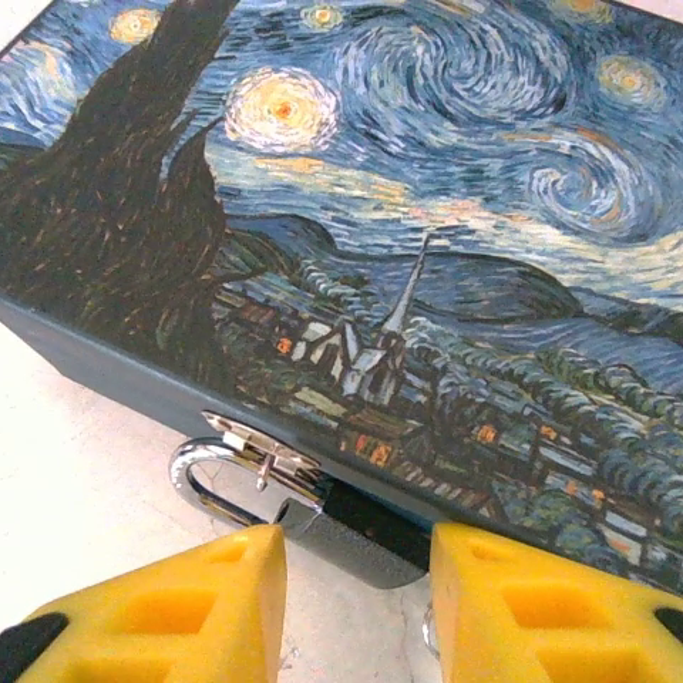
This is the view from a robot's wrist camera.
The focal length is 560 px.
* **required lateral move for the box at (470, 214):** right
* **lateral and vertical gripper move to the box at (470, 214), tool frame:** 2.1 cm to the right and 4.8 cm up
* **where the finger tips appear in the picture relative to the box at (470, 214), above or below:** below
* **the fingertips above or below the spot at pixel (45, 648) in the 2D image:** above
